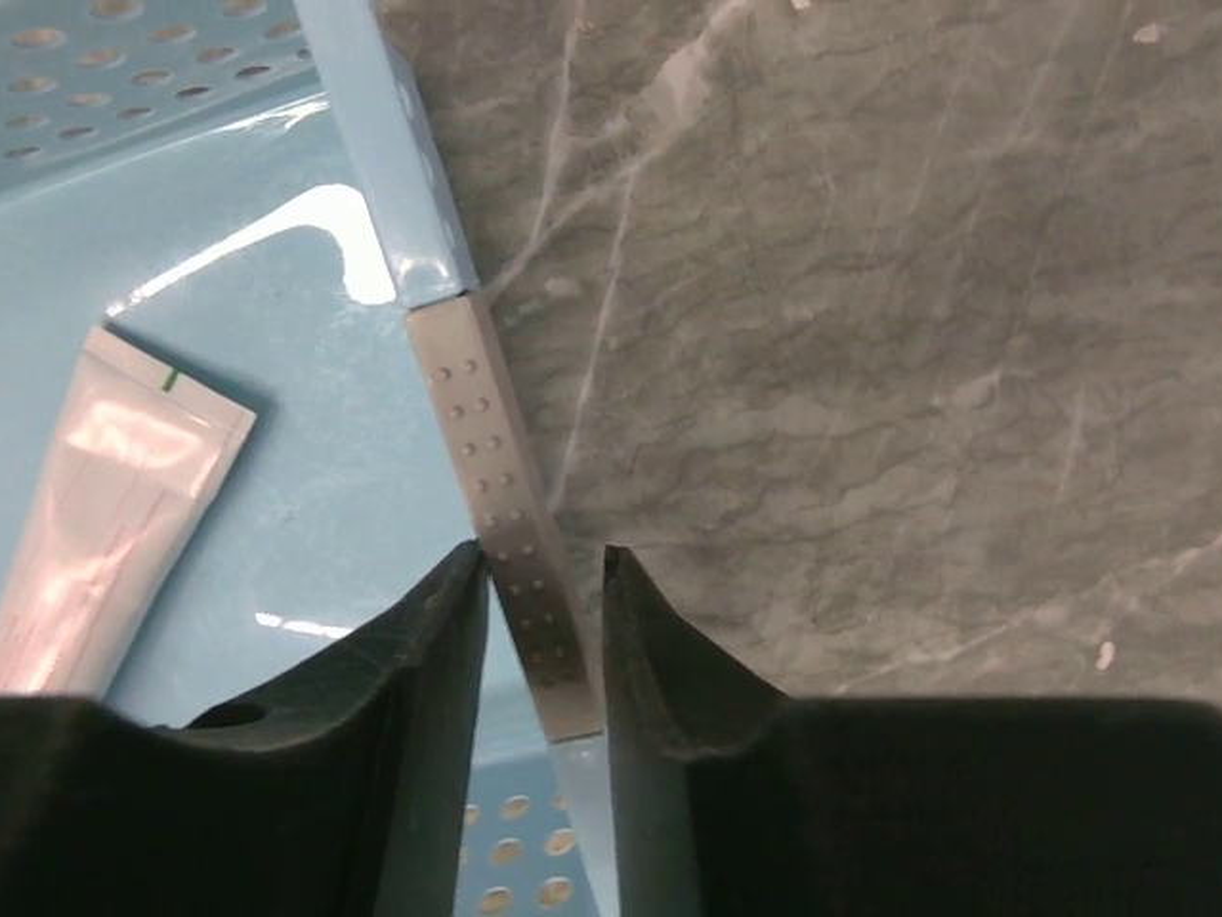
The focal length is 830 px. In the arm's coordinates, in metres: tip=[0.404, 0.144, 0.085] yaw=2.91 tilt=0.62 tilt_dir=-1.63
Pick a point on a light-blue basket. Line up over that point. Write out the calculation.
Light-blue basket: at (44, 167)
Spot straight below the gripper: (542, 558)
Gap right in the image ≈ -0.132 m
Gap up in the image ≈ 0.074 m
Image right, in the arm's axes = (cos(yaw), sin(yaw)) = (cos(2.91), sin(2.91)) = (-0.973, 0.230)
Image up, in the arm's axes = (-sin(yaw), cos(yaw)) = (-0.230, -0.973)
Move = gap right × image right + gap up × image up = -0.132 × (-0.973, 0.230) + 0.074 × (-0.230, -0.973) = (0.111, -0.102) m
Target = tip + move = (0.404, 0.144) + (0.111, -0.102) = (0.515, 0.042) m
Distance to move = √(0.111² + (-0.102)²) = 0.151 m
Lined up before the move (within 0.02 m)? 0.151 ≥ 0.02, so no
